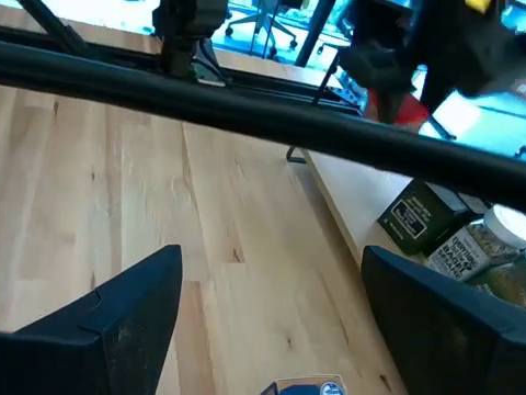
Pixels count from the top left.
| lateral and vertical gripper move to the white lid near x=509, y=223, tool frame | 23.8 centimetres to the right, then 7.9 centimetres down |
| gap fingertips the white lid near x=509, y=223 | 32.2 centimetres |
